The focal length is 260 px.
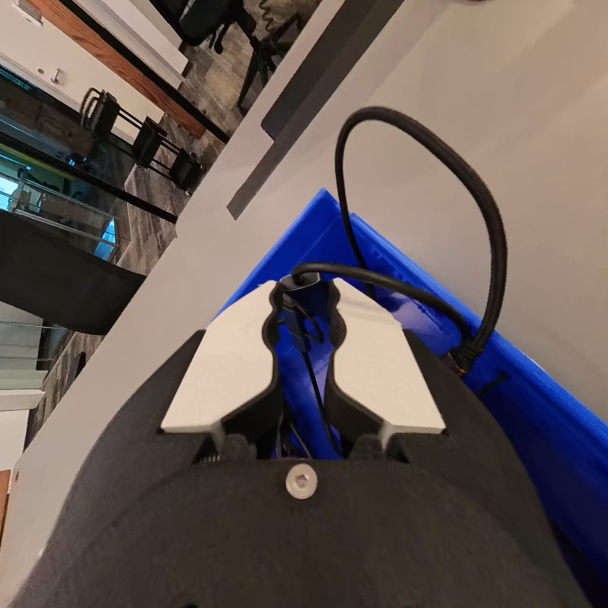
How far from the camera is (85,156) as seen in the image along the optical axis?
3.954 meters

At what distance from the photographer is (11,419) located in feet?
11.476

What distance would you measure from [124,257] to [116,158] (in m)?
2.176

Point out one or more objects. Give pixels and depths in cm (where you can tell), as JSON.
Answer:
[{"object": "blue holder", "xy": [411, 312], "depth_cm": 21.5}, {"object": "black usb-c plug", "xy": [297, 306], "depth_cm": 14.4}, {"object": "thicker black cable", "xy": [487, 213]}, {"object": "dark strip", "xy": [296, 115], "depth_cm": 37.9}, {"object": "connector", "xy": [464, 357], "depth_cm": 10.3}, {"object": "white table", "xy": [493, 98], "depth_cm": 21.6}]

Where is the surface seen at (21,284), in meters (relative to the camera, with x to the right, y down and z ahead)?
(-0.885, -0.062, 0.800)

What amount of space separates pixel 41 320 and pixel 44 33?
12.677 feet

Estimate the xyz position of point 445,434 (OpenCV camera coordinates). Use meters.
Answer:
(0.034, 0.031, 0.061)

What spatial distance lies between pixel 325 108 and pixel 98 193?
5374 millimetres

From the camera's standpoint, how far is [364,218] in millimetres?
267

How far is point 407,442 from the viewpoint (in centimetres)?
5.9

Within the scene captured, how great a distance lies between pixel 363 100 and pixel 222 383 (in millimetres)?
365

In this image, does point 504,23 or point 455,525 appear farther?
point 504,23

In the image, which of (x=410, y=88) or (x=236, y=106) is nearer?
(x=410, y=88)

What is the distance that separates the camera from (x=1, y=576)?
2.527 ft

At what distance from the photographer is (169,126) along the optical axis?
293.5 cm

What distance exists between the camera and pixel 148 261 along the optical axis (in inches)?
94.87

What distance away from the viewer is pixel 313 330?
0.233 m

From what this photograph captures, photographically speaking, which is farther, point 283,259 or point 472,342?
point 283,259
